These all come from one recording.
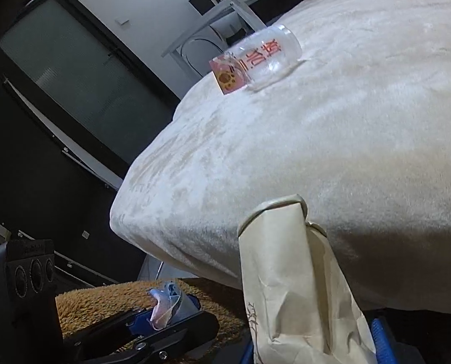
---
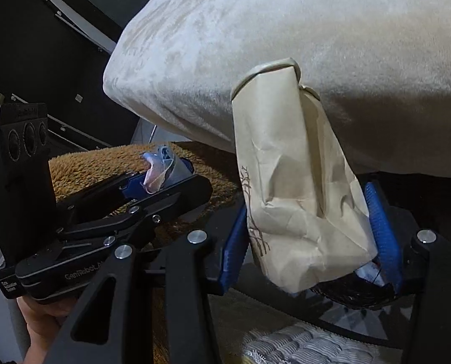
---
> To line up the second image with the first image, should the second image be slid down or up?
down
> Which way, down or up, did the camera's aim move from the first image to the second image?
down
